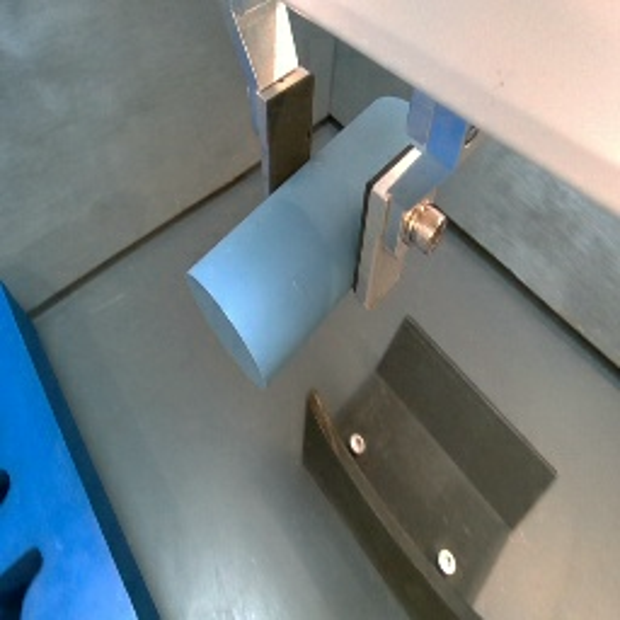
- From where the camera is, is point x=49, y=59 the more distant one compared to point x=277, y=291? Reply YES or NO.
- YES
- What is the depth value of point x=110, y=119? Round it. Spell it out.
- thirty-two centimetres
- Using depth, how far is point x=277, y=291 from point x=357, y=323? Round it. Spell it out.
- twenty-one centimetres
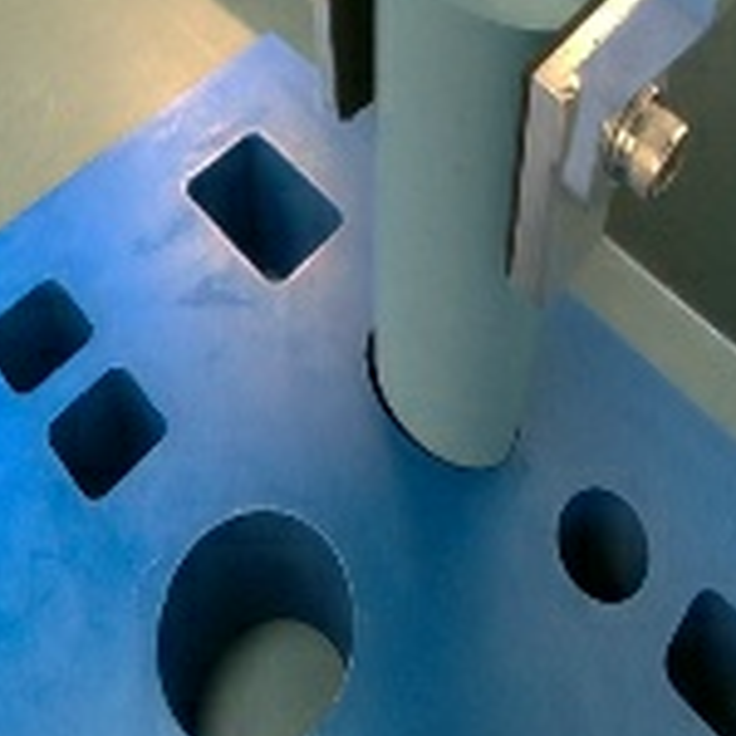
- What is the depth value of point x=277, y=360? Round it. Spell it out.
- twenty-one centimetres
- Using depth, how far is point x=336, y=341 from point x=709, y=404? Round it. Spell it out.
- fourteen centimetres
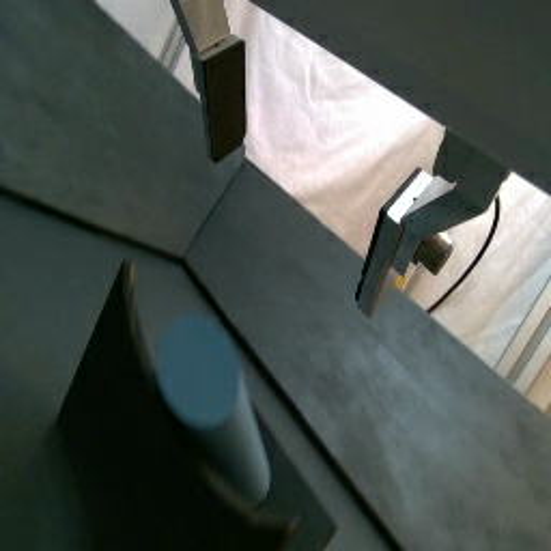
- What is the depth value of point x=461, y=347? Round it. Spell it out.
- thirty-nine centimetres
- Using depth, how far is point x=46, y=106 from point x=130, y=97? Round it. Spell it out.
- eleven centimetres
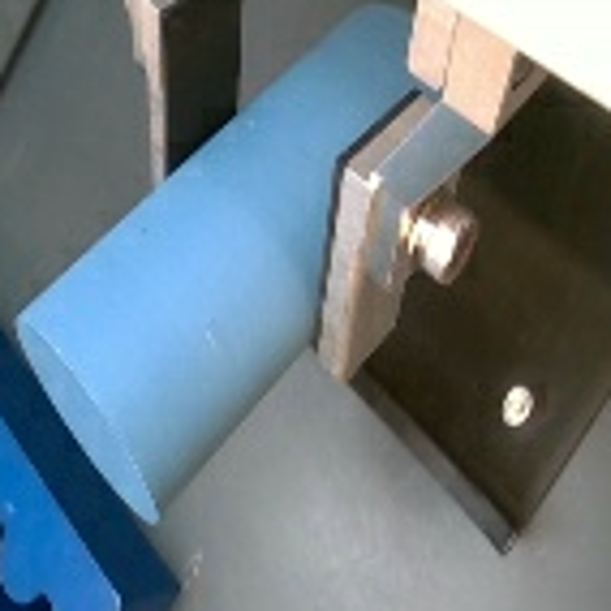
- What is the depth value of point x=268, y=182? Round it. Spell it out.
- fourteen centimetres
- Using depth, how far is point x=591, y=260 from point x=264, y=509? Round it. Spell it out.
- fifteen centimetres
